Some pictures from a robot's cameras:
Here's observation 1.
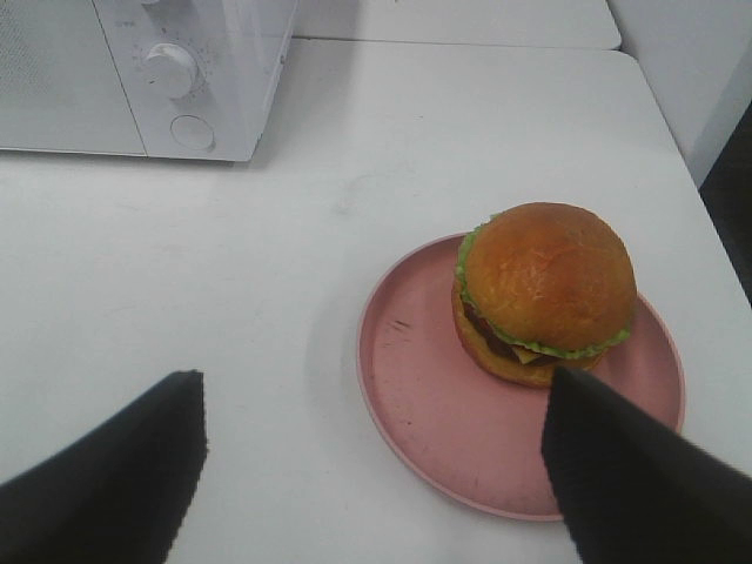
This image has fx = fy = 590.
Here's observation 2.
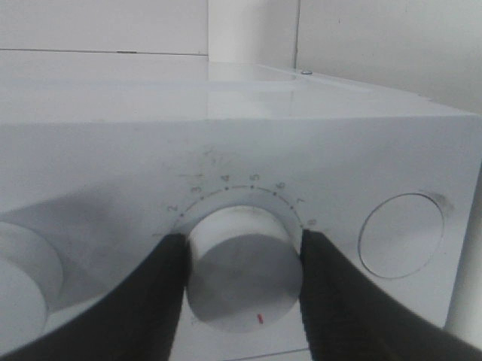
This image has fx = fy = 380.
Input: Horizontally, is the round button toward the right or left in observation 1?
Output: left
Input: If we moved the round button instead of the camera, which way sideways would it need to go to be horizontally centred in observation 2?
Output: left
